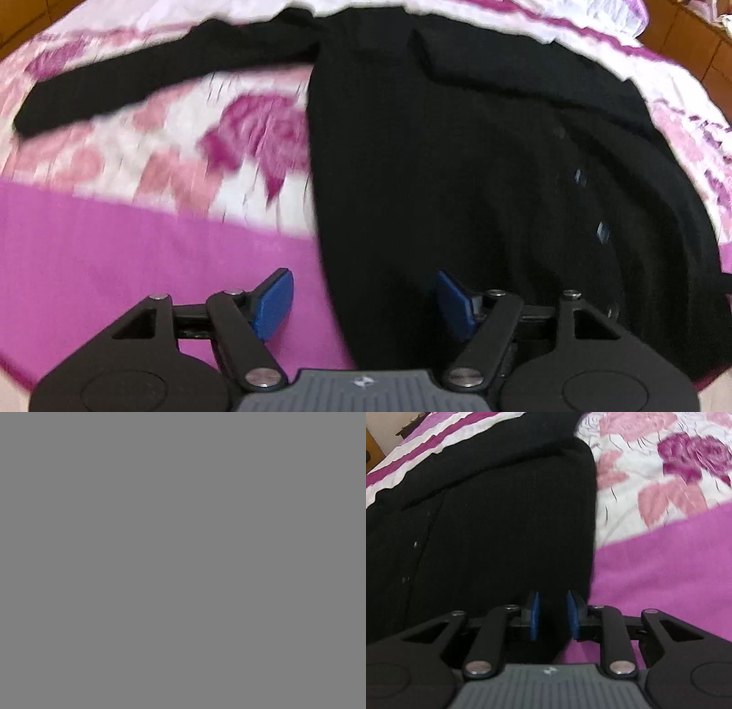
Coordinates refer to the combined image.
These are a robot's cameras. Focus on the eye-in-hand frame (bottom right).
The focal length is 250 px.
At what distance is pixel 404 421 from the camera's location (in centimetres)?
196.0

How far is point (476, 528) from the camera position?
0.247 meters

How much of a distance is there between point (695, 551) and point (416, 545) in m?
0.300

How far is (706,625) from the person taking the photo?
0.416 ft

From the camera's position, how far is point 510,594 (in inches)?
7.42

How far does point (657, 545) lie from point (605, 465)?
11.8cm

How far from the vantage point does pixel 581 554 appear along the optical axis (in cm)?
18.5

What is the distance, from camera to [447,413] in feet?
3.558

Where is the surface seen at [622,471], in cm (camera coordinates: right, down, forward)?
(7.3, -8.7, 22.3)

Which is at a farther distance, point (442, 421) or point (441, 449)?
point (442, 421)

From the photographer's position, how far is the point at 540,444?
0.300m

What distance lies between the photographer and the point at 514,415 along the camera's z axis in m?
0.451

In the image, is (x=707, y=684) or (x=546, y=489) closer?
(x=707, y=684)

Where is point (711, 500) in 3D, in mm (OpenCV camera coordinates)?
(135, -47, 167)

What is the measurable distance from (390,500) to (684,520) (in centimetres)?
52.7

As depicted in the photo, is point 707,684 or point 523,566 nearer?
point 707,684

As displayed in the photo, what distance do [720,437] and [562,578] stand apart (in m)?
0.241
